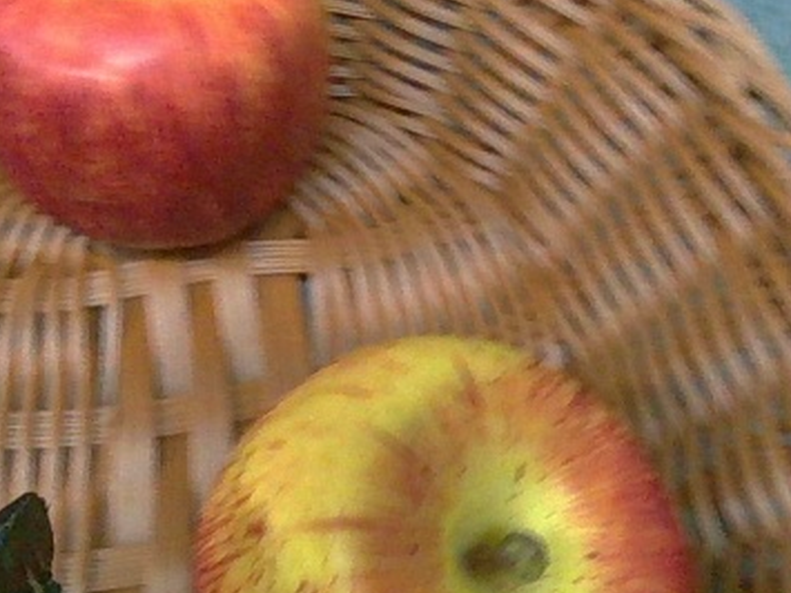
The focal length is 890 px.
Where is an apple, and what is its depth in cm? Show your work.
Position in the image: (446, 569)
Edge pixels: (194, 585), (696, 585)
Size in pixels = 696 − 194 = 502 px
Actual size ≈ 6.8 cm
Distance = focal length × actual size / size in pixels = 890 × 6.8 / 502 = 12.1 cm
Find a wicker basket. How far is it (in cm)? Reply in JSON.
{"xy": [569, 168], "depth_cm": 19.7}
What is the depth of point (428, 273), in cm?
20.4
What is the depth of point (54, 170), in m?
0.155
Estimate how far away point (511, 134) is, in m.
0.205
